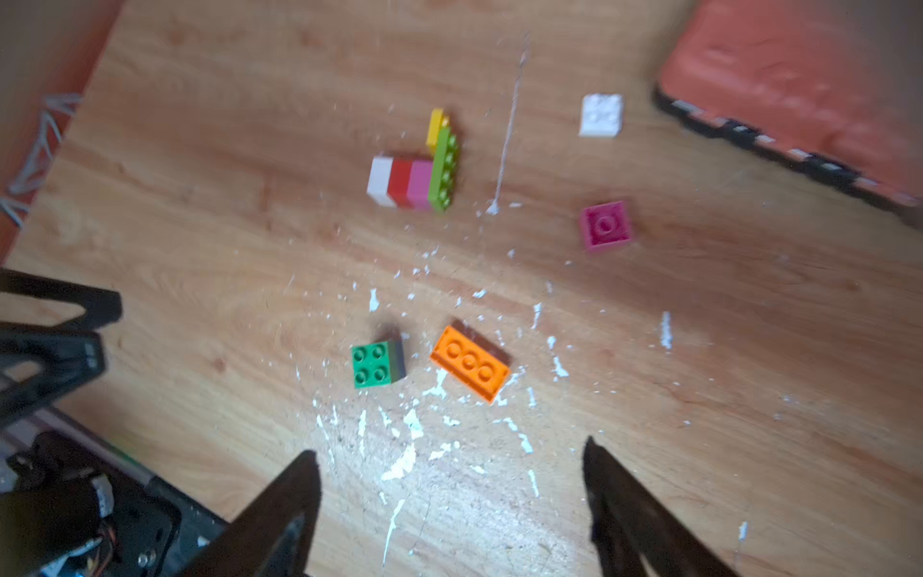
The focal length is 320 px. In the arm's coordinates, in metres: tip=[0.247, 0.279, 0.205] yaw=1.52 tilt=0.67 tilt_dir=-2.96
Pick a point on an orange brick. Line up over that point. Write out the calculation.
Orange brick: at (469, 362)
Where the gripper would land: (493, 388)
Error right in the picture ≈ -0.019 m
Error up in the picture ≈ 0.020 m
Picture right, in the arm's axes = (cos(yaw), sin(yaw)) = (cos(1.52), sin(1.52)) = (0.051, 0.999)
Picture up, in the arm's axes = (-sin(yaw), cos(yaw)) = (-0.999, 0.051)
Move = error right · picture right + error up · picture up = -0.019 · (0.051, 0.999) + 0.020 · (-0.999, 0.051) = (-0.021, -0.018) m
Goal = tip + move = (0.247, 0.279) + (-0.021, -0.018) = (0.226, 0.261) m
Length of the move = √((-0.021)² + (-0.018)²) = 0.028 m
Already lined up (within 0.02 m)? 0.028 ≥ 0.02, so no
